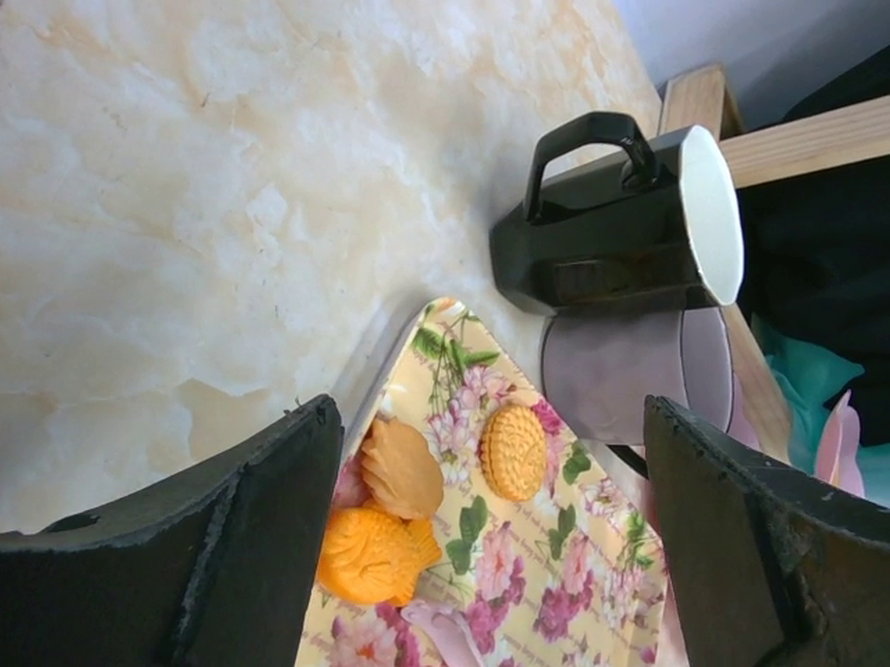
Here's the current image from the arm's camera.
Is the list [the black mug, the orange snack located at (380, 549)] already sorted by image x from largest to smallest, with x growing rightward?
Yes.

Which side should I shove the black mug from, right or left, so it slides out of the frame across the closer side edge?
Left.

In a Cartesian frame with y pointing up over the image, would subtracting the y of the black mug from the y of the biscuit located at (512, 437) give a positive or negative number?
Negative.

